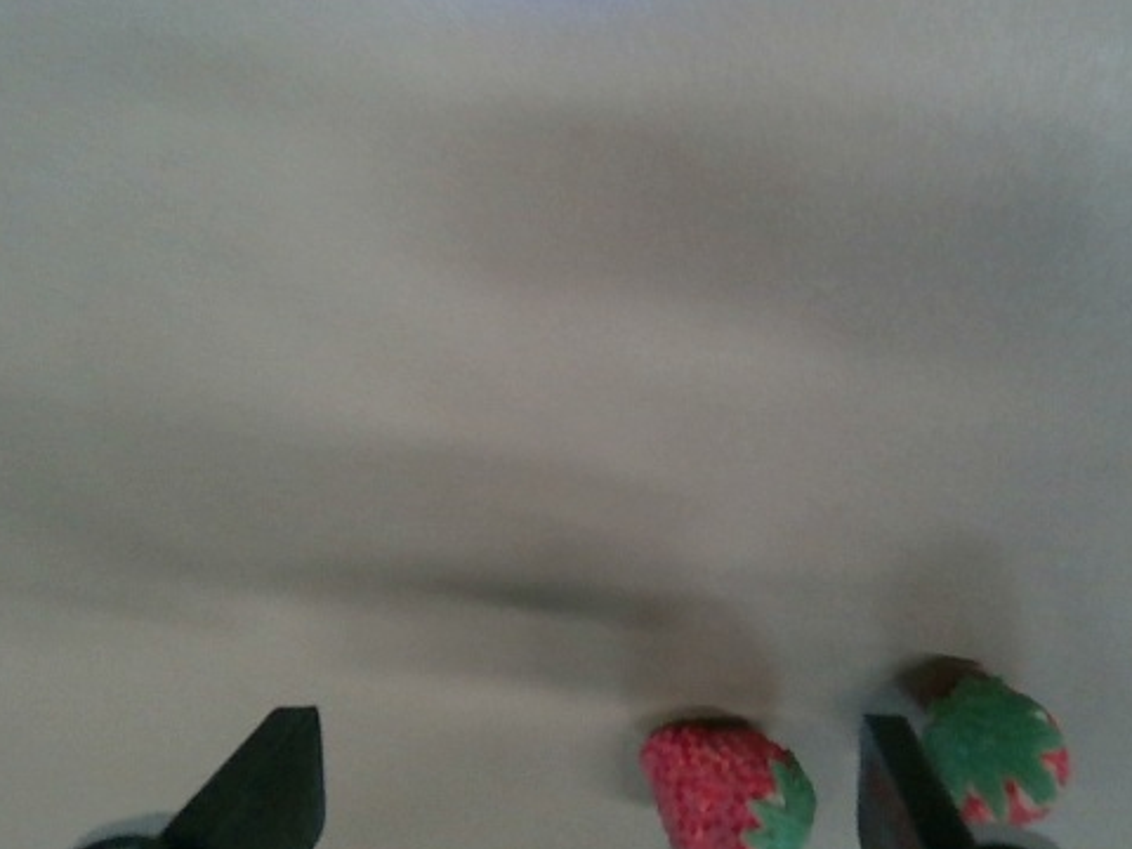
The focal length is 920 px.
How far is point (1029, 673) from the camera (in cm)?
21.0
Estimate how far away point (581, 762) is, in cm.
21.4
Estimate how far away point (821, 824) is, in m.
0.23
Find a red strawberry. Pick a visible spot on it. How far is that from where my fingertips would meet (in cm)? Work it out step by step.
Where the fingertips would meet: pixel (599, 729), depth: about 16.4 cm
Red strawberry: pixel (734, 795), depth: about 19.3 cm
Ahead = object depth - fingertip depth = 19.3 - 16.4 = 2.9 cm
Right of the fingertips: about 2.7 cm
Down from the fingertips: about 2.5 cm
Total distance = sqrt(ahead^2 + right^2 + down^2) = sqrt(2.9^2 + 2.7^2 + 2.5^2) = 4.7 cm
